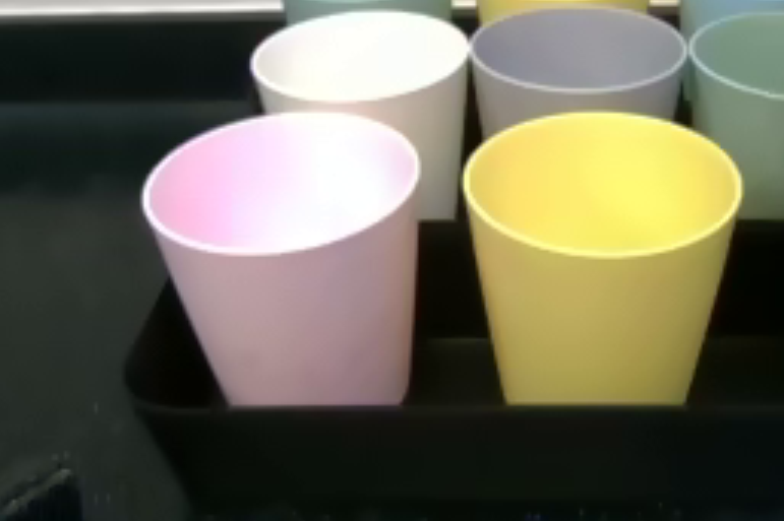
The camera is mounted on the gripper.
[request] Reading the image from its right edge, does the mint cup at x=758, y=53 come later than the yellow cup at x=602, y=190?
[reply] no
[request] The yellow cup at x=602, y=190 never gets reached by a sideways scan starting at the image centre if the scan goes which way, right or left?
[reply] left
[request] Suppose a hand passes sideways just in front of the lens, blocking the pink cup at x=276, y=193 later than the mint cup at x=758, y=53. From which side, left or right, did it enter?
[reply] right
